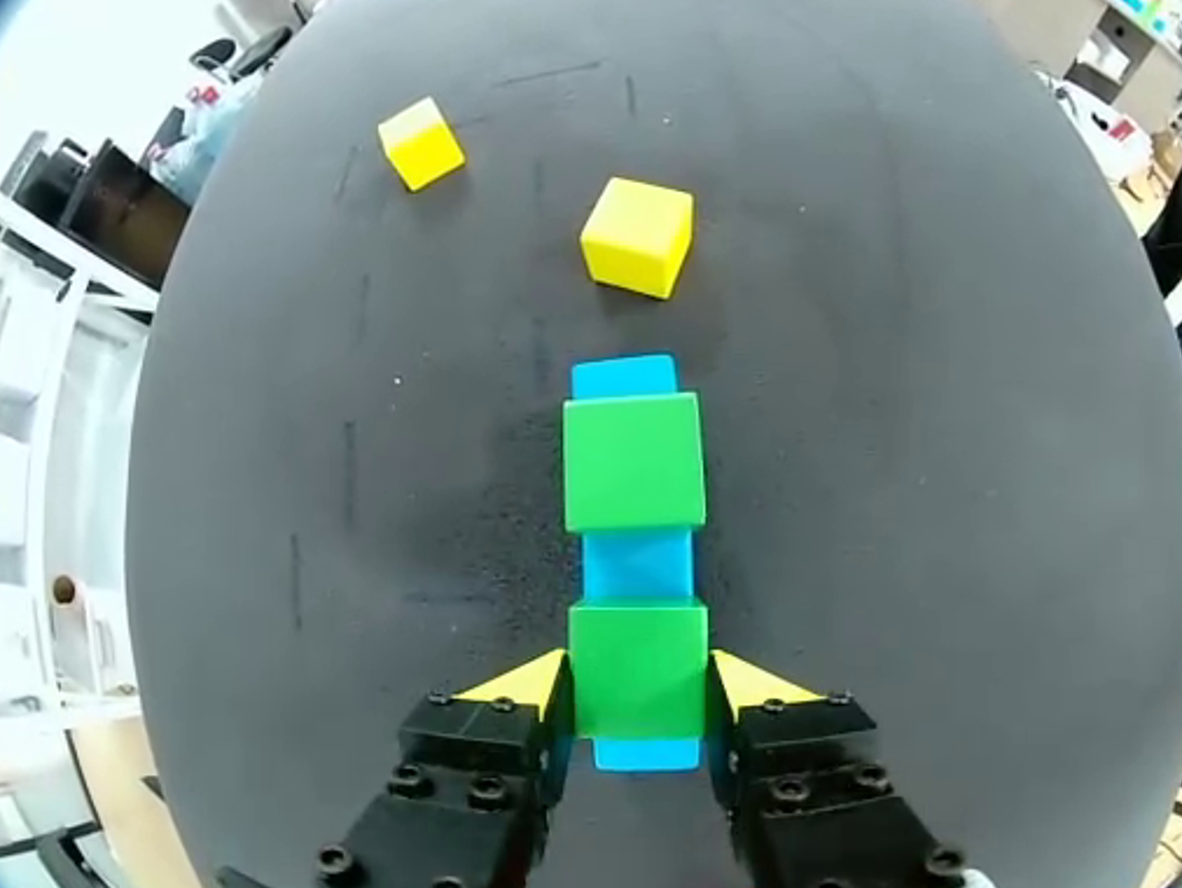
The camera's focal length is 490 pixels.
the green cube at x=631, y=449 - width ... 3.0cm
